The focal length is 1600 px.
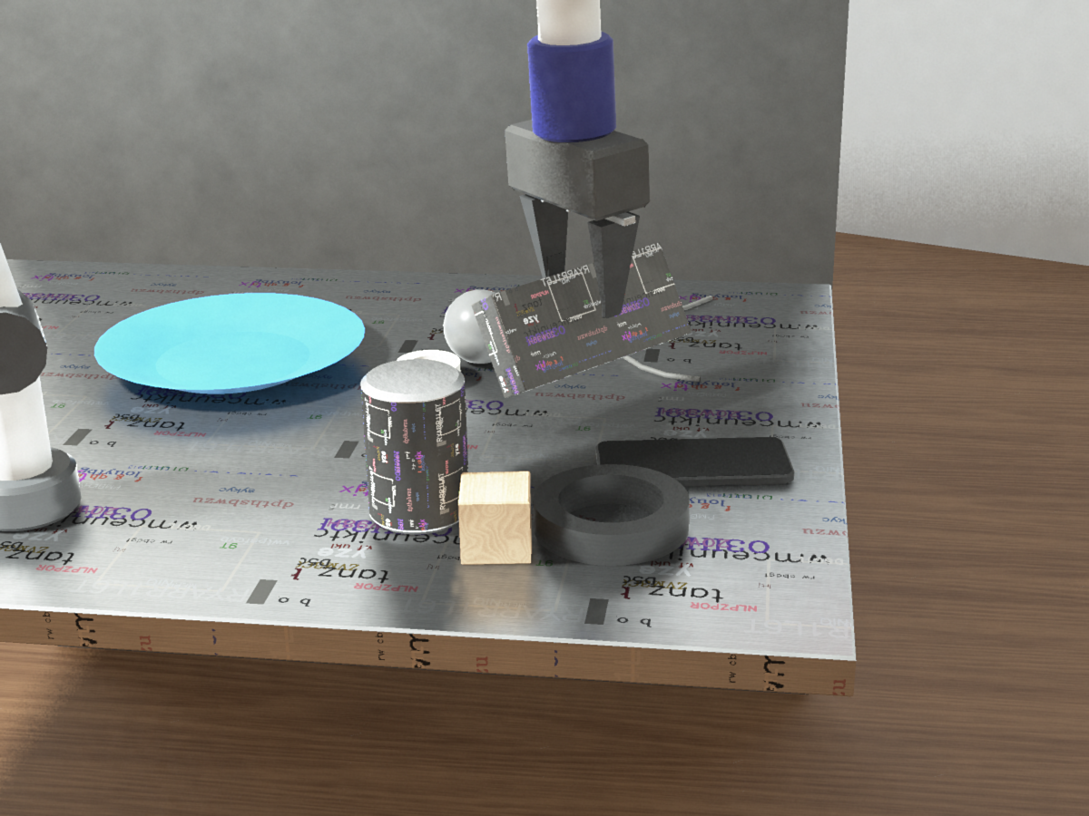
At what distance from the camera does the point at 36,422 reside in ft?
3.818

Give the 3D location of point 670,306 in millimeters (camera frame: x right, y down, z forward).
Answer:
(105, -85, 1340)

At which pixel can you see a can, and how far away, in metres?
[415, 444], 1.122 metres

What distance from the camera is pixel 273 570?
43.68 inches

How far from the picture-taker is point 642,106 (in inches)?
70.99

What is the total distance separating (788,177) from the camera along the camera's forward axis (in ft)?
5.945

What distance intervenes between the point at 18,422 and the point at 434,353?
397mm

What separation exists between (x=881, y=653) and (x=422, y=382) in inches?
48.17

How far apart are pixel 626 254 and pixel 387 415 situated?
0.257 meters

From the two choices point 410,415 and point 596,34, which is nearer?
point 410,415

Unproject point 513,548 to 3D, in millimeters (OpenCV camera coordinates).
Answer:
(-22, 97, 1107)

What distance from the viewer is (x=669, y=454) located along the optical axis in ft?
4.105

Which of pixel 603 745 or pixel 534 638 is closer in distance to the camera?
pixel 534 638

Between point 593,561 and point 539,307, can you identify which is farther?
point 539,307

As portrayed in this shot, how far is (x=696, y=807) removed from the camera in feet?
6.144

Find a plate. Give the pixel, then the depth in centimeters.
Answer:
(230, 342), 150.2 centimeters

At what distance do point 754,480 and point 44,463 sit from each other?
528 mm

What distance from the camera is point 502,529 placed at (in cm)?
110.1

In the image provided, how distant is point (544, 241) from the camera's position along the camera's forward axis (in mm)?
1316
